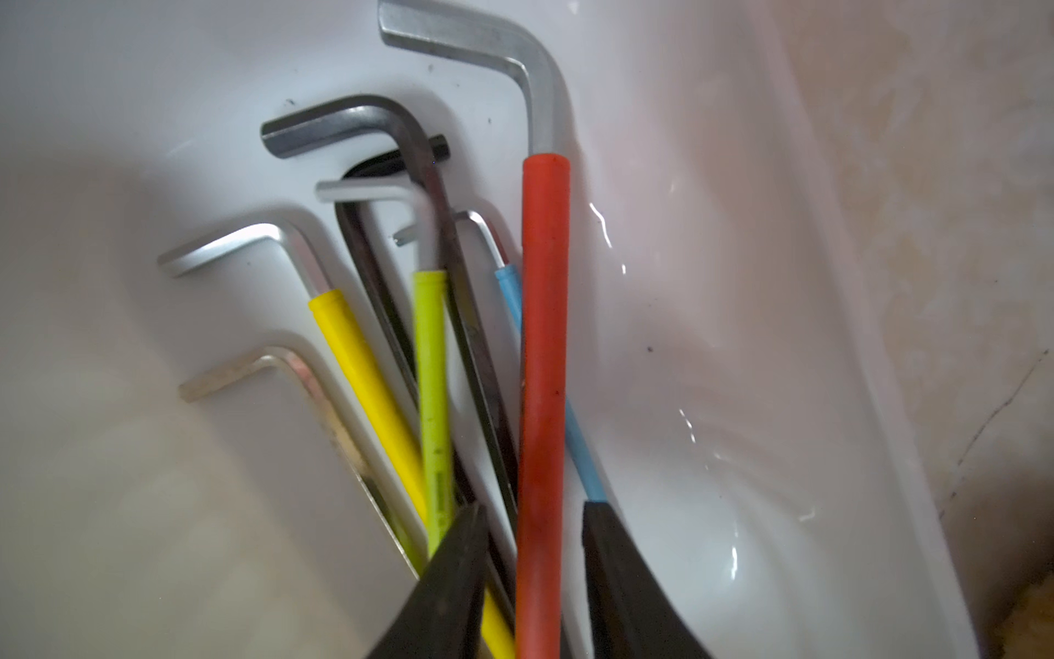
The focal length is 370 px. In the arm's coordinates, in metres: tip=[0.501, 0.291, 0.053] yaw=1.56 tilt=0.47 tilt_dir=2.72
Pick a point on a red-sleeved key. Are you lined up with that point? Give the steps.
Red-sleeved key: at (545, 342)
Where the gripper would land: (521, 513)
Gap right in the picture: about 0.007 m
Gap up in the picture: about 0.046 m
Picture right, in the arm's axes = (cos(yaw), sin(yaw)) = (cos(1.56), sin(1.56)) = (0.011, 1.000)
Picture up, in the arm's axes = (-sin(yaw), cos(yaw)) = (-1.000, 0.011)
Move = gap right * picture right + gap up * picture up = 0.007 * (0.011, 1.000) + 0.046 * (-1.000, 0.011) = (-0.046, 0.008) m
Target = tip + move = (0.501, 0.291) + (-0.046, 0.008) = (0.455, 0.299) m
Length of the move = sqrt((-0.046)^2 + 0.008^2) = 0.047 m
Lined up (within 0.02 m)? 0.047 >= 0.02, so no
